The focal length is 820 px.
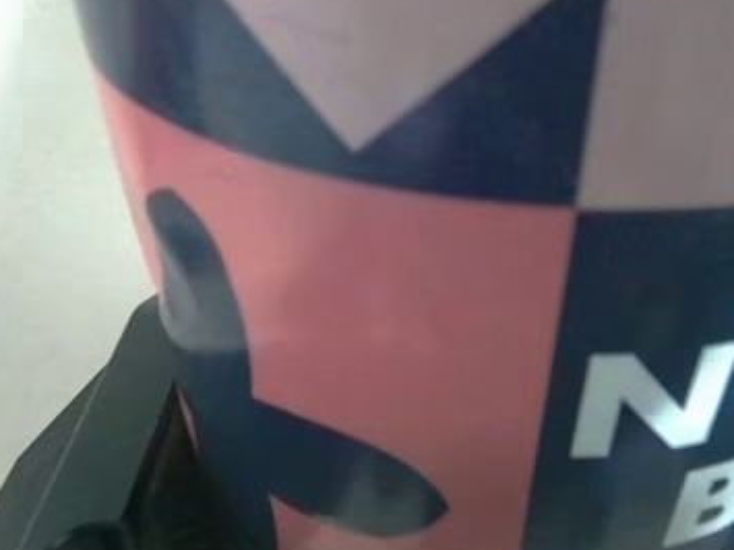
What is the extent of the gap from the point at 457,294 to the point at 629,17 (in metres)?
0.02

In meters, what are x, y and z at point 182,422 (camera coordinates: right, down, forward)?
(-0.015, 0.012, 0.067)

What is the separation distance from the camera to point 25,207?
156mm

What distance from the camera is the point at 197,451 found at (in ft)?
0.22

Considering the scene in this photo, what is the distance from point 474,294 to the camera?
53 mm

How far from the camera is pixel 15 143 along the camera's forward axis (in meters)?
0.16

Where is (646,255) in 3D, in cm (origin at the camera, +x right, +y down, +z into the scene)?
(1.8, -0.1, 5.1)

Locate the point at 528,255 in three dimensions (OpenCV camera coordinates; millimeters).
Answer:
(10, -1, 51)

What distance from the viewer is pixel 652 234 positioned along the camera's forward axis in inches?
1.96

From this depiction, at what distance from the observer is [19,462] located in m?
0.07

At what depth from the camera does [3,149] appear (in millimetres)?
161

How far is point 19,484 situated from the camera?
64mm

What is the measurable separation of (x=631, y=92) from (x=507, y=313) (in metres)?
0.02

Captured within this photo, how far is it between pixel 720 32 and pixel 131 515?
1.98 inches

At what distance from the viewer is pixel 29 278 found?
0.15 m

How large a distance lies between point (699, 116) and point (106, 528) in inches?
1.90
